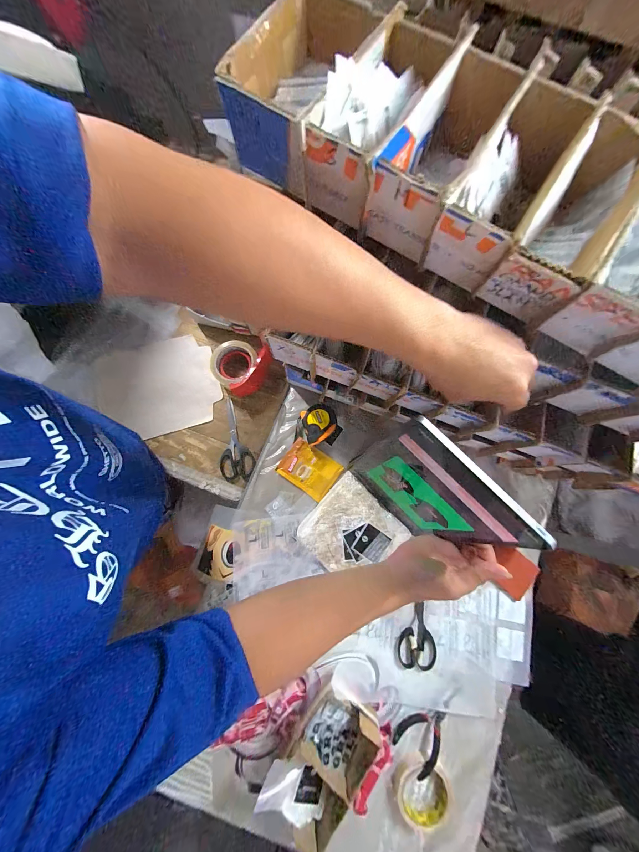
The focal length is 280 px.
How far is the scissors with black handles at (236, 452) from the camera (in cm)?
59.4
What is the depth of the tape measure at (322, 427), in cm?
55.9
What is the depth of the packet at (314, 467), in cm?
55.9
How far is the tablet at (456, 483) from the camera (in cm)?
35.5
